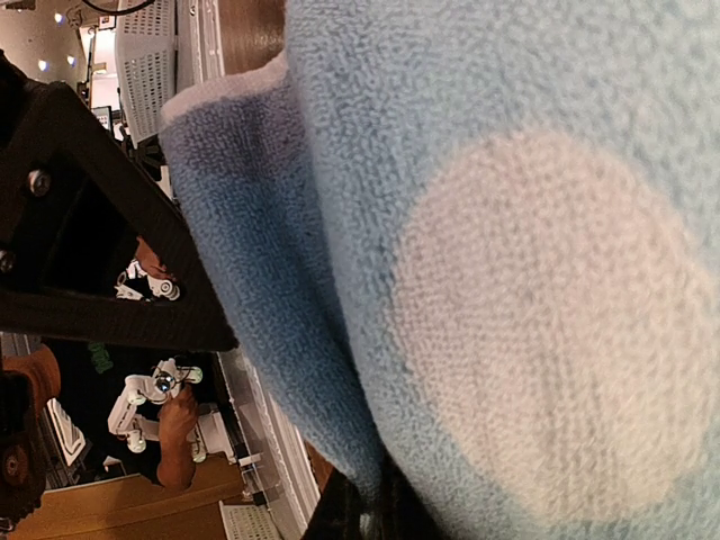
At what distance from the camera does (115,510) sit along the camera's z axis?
5.383 ft

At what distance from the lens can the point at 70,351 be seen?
74.3 cm

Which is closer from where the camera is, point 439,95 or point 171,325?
point 439,95

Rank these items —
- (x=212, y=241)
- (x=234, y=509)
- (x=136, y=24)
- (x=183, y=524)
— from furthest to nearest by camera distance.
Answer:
(x=183, y=524), (x=234, y=509), (x=136, y=24), (x=212, y=241)

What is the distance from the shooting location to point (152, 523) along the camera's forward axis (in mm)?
1699

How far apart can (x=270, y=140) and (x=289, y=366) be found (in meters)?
0.047

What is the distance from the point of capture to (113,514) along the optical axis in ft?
5.243

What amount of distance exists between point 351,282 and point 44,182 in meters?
0.080

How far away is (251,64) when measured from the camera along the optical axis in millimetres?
149

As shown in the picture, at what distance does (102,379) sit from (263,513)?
0.518 meters

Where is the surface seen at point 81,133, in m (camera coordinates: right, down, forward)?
(-0.068, -0.032, 0.070)

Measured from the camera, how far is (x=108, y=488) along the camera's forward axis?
1.755m

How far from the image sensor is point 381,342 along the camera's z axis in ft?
0.212

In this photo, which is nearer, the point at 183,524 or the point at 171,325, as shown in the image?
the point at 171,325

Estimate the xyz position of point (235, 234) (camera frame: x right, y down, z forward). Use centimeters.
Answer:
(-2.6, -0.7, 7.2)

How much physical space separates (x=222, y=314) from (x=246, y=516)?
801mm

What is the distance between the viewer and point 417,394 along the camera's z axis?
62 millimetres

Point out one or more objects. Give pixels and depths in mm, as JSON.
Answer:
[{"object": "towel", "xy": [505, 260], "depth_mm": 47}]
